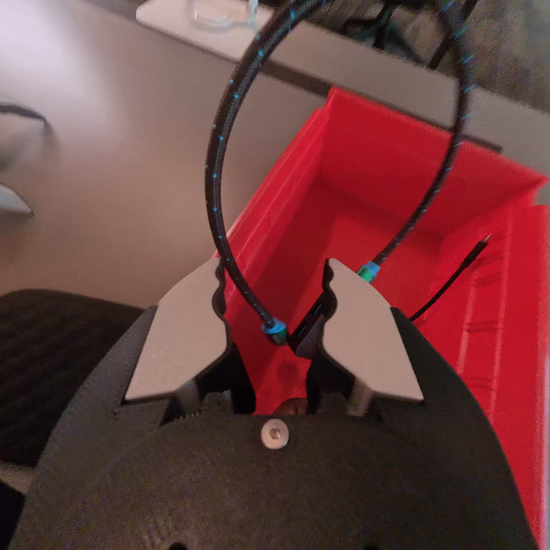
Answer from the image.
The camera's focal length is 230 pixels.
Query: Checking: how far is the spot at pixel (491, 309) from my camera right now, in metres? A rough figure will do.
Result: ~0.19 metres.
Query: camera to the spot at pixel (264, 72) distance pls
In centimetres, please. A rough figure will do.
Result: ~39 centimetres.
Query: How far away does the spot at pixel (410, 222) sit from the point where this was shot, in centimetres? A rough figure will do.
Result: ~14 centimetres.
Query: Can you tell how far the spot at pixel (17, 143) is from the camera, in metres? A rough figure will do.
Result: ~0.29 metres.
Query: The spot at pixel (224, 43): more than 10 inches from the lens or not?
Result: Yes.
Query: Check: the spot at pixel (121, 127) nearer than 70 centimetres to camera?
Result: Yes.
